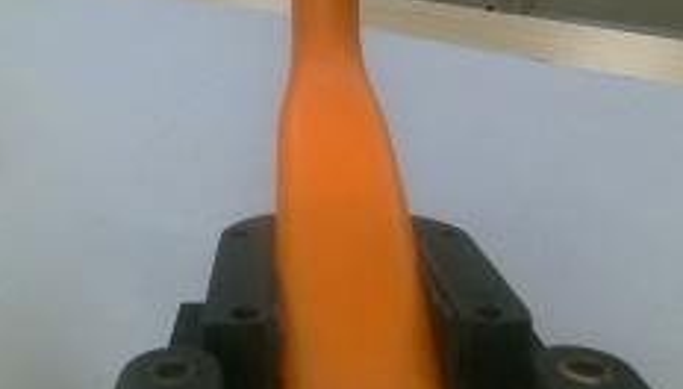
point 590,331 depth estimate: 20.7 cm.
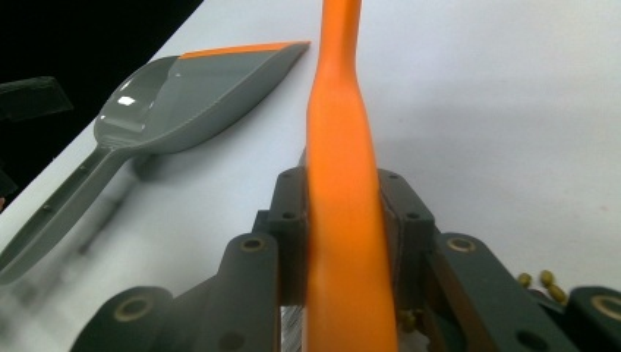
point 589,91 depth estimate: 13.8 cm.
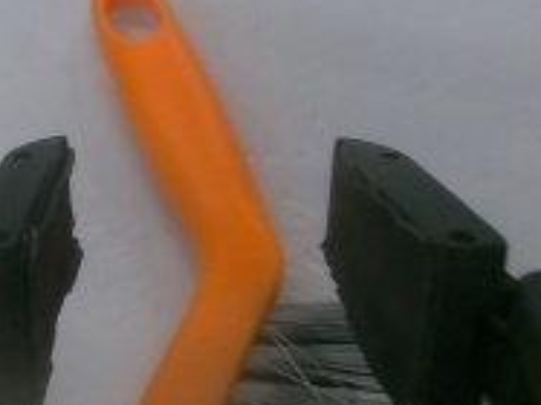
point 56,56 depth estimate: 18.5 cm.
